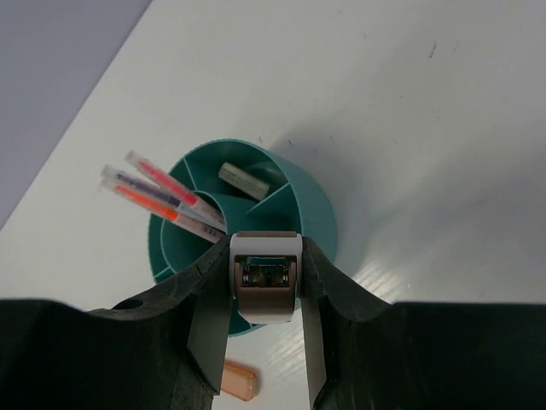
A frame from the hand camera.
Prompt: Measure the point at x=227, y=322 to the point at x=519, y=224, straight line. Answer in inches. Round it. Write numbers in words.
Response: Nine inches.

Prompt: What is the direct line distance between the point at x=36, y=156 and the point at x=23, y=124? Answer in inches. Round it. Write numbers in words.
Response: Three inches.

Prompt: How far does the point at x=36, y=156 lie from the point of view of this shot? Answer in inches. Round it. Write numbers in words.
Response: Twenty-two inches.

